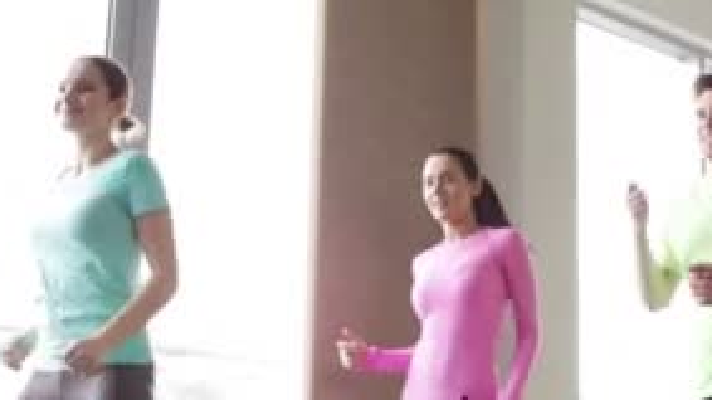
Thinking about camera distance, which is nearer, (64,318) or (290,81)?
(64,318)

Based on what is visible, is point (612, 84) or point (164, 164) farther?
point (612, 84)

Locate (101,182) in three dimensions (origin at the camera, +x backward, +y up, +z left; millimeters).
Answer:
(-2485, 30, 435)

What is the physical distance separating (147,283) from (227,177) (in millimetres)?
1292

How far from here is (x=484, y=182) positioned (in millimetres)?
3208

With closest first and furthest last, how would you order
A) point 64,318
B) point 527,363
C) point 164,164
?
point 64,318, point 527,363, point 164,164

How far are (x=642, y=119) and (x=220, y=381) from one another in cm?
179

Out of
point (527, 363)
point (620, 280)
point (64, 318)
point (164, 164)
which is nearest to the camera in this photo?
point (64, 318)

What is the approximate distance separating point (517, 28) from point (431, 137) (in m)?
0.40

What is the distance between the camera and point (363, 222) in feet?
11.4

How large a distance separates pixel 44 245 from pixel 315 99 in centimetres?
112

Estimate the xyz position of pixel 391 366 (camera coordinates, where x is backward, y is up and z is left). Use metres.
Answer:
(-3.12, -0.36, -0.08)

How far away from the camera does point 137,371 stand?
7.78ft

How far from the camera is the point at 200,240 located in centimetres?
353

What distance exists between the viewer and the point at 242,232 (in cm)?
367

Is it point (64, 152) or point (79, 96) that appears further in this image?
point (64, 152)

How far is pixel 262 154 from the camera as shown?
377cm

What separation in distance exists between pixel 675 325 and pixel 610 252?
46 cm

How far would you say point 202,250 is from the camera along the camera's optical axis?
353 cm

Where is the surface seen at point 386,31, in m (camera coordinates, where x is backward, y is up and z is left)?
(-3.65, 0.43, -0.08)

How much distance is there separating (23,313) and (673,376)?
2.48 m

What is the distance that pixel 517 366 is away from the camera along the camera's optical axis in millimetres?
2911

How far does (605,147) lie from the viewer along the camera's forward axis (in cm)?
472
